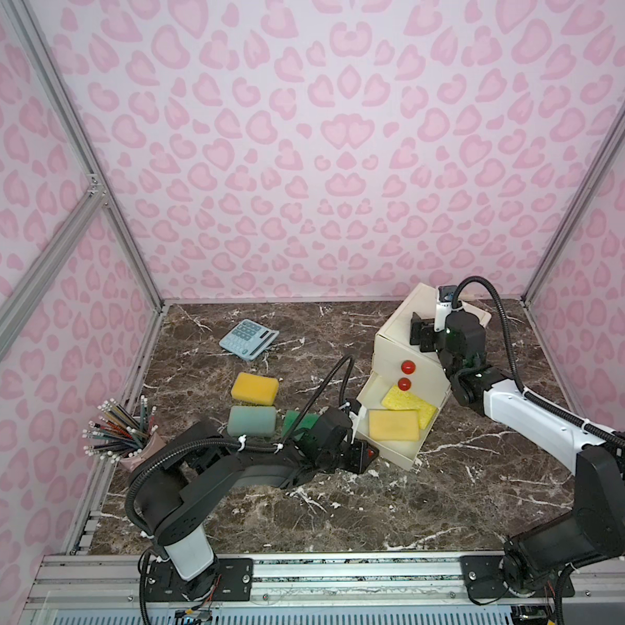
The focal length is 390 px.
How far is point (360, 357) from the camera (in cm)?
109.7
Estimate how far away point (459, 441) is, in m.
0.933
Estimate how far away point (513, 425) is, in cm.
58.7
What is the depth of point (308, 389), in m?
1.030
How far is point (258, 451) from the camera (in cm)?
57.6
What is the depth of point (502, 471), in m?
0.886
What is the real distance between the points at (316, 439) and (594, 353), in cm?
77.8
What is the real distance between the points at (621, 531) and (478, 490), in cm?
44.2
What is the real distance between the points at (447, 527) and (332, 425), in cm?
35.8
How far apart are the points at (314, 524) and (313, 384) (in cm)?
34.5
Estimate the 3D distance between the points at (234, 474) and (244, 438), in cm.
6.4
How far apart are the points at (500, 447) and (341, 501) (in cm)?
39.9
